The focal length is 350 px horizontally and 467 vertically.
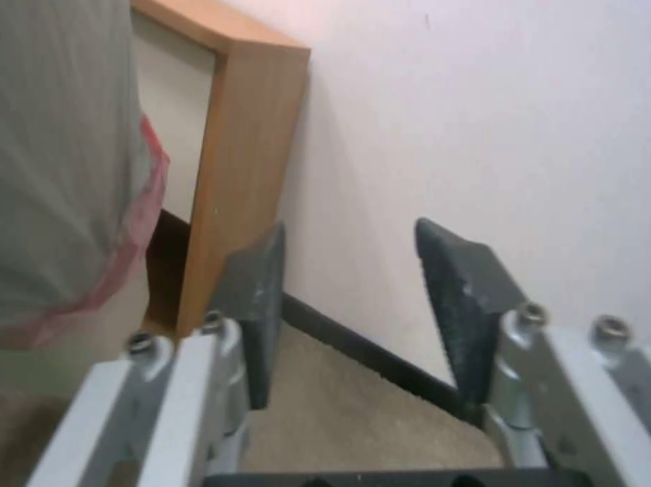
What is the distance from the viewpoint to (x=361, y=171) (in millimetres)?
698

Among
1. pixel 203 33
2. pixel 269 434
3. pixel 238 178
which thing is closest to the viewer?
pixel 203 33

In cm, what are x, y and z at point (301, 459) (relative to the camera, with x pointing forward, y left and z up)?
(60.7, 4.4, -28.6)

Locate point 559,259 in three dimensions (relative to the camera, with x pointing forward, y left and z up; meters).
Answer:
(0.680, -0.461, -0.024)

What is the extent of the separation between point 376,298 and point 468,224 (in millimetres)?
230

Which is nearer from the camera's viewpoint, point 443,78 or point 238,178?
point 238,178

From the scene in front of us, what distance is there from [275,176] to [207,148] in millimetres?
292

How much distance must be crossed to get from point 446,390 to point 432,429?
80mm

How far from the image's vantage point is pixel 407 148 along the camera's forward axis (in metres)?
0.668

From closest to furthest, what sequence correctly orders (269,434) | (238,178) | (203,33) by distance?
(203,33)
(238,178)
(269,434)

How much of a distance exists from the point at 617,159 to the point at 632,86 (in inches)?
3.59

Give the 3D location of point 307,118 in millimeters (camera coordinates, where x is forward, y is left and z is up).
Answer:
(684, 39, 187)

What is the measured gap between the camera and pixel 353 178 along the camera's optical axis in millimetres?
706

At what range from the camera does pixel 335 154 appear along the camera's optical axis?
697 millimetres

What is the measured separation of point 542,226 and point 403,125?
1.011 ft

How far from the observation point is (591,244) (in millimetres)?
659

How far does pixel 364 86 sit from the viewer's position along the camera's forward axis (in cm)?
64.6

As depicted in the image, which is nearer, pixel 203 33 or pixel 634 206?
pixel 203 33

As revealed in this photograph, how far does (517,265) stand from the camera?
69.8cm

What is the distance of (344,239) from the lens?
751 millimetres

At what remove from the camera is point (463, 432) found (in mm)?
787

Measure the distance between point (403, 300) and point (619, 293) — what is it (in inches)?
16.37

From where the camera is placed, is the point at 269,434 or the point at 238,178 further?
the point at 269,434
